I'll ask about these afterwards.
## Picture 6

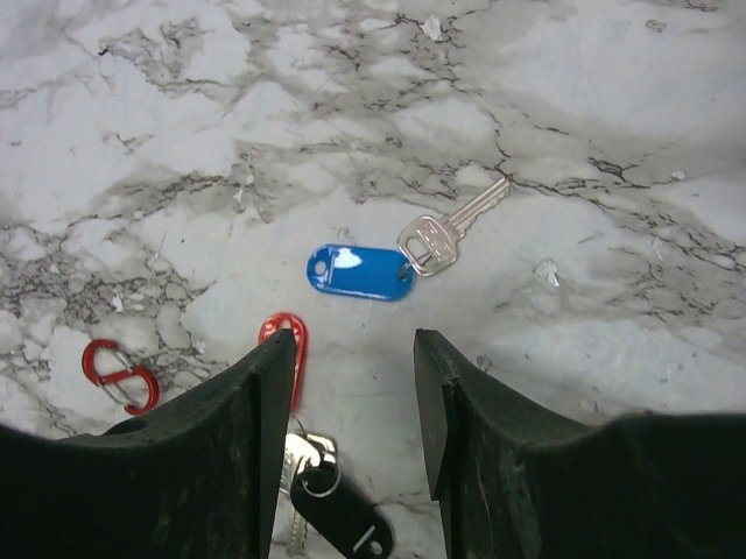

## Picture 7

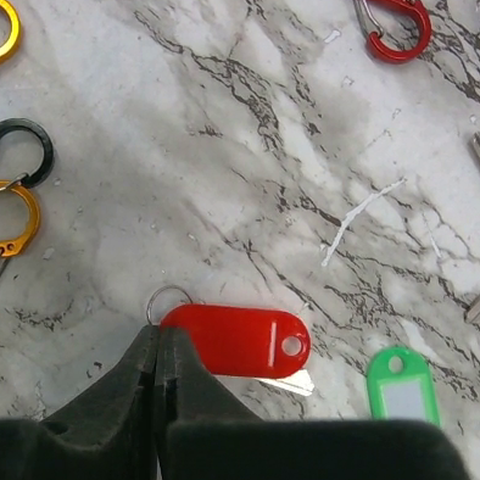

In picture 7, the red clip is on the right.
